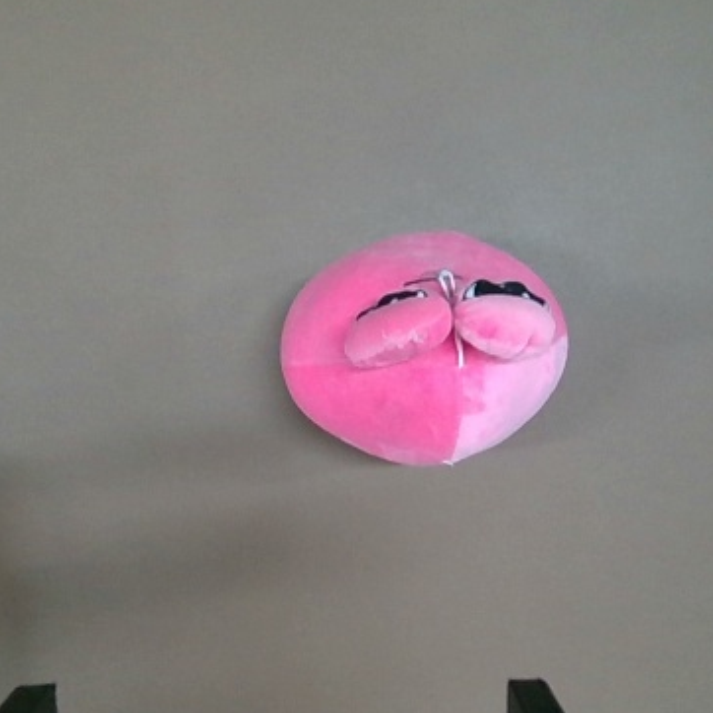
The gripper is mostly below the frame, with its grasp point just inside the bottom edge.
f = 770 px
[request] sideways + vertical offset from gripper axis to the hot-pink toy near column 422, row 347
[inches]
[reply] Right by 2.4 in, up by 2.7 in
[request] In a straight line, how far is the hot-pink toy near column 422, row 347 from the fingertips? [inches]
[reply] Roughly 10.7 in
